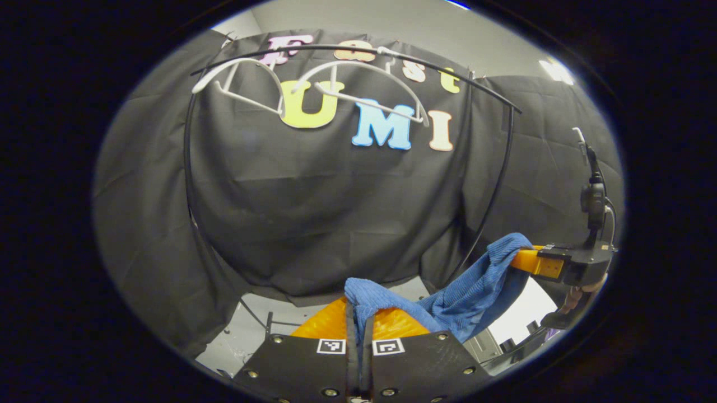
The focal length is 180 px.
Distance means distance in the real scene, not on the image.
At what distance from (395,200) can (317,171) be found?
0.445m

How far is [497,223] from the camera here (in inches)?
36.19

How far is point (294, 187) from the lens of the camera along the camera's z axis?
78.1cm

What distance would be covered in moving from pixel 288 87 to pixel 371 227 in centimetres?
92.5

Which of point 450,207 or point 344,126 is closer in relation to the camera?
point 344,126

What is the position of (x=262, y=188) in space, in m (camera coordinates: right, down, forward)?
(-0.439, -0.079, 0.737)

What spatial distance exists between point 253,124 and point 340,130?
41.4cm

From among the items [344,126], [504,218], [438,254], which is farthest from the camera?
[438,254]

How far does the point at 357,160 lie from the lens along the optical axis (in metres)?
0.818

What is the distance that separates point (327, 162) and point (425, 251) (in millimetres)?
984

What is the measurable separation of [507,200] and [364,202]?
3.111 ft

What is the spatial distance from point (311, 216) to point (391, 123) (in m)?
0.647

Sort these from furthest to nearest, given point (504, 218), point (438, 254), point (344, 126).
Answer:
point (438, 254) > point (504, 218) > point (344, 126)

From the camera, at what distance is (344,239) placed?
95.2 centimetres

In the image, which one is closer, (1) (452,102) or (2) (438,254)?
(1) (452,102)

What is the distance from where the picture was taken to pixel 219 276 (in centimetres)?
72.8

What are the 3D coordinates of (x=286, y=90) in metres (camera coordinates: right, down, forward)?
(-0.325, -0.582, 0.612)

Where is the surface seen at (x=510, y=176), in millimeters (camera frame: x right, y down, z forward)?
(991, -204, 838)

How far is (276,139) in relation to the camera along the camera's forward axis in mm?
686

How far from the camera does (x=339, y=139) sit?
0.759 metres

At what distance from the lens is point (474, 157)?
83.7cm

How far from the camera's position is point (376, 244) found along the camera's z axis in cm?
102.2
